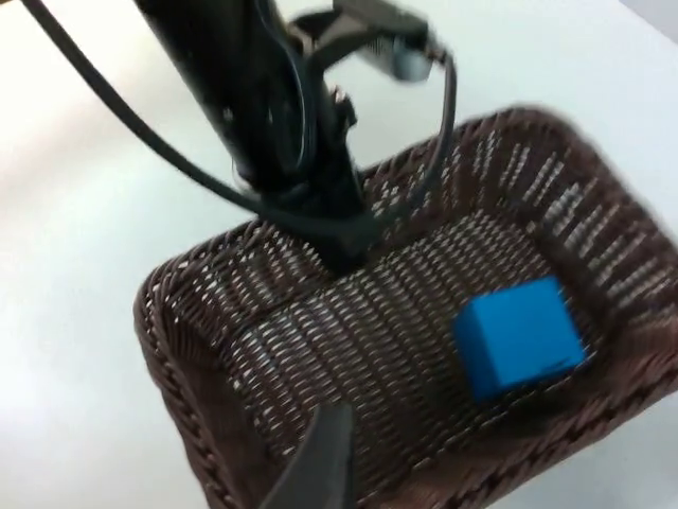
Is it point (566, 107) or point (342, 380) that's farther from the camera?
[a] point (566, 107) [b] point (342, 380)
[a]
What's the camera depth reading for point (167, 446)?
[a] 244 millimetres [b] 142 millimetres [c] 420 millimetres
[c]
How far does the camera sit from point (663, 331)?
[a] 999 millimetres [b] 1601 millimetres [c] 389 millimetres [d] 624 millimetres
[c]
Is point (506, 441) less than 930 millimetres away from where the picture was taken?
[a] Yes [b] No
[a]
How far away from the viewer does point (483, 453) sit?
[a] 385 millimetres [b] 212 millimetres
[a]
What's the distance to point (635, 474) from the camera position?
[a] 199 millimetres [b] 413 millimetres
[b]
